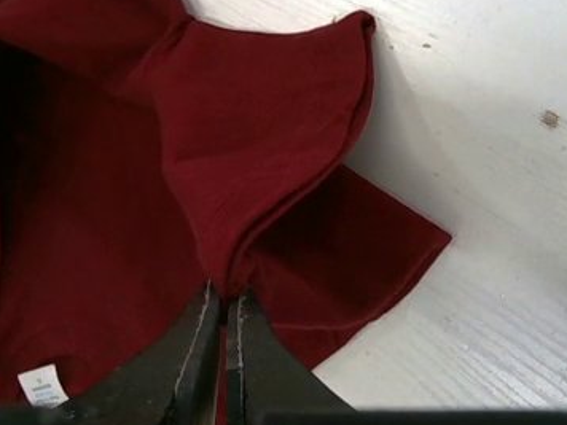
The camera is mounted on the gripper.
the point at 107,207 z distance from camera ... 354 mm.
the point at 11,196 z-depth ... 401 mm.
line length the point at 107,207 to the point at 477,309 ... 214 mm.
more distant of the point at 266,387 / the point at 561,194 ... The point at 561,194.
